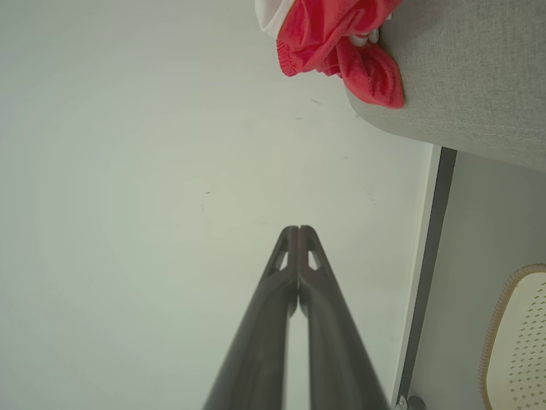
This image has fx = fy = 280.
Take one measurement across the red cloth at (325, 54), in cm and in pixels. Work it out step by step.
Physical span ~ 9.8 cm
Edge pixels: (277, 54), (386, 54)
Span in the image = 386 - 277 = 109 px
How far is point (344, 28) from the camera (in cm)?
18.8
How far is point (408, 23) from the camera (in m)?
0.210
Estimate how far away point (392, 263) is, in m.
0.769
